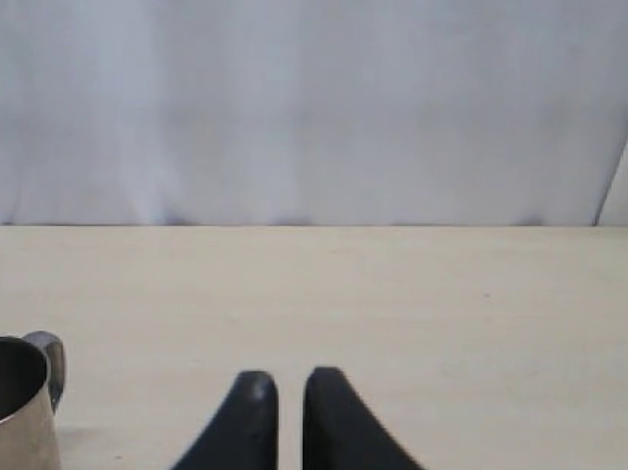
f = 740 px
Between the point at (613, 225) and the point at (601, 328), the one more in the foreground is the point at (601, 328).
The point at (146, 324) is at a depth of 554 millimetres.
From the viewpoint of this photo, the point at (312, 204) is 721 millimetres away.
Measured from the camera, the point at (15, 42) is 630 millimetres away.
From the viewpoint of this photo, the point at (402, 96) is 677 millimetres away.
